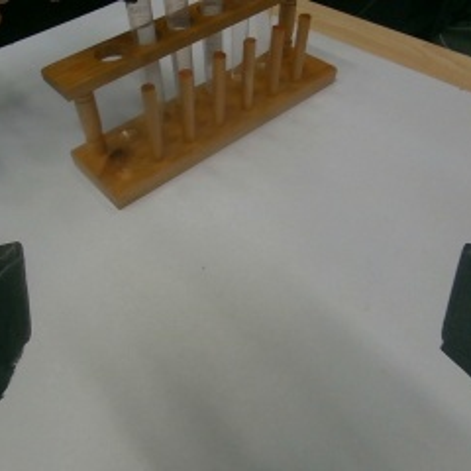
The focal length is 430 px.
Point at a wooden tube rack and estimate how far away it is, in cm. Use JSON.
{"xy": [130, 159], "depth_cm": 32.0}
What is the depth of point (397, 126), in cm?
34.8
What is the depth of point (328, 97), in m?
0.379
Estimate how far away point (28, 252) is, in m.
0.288
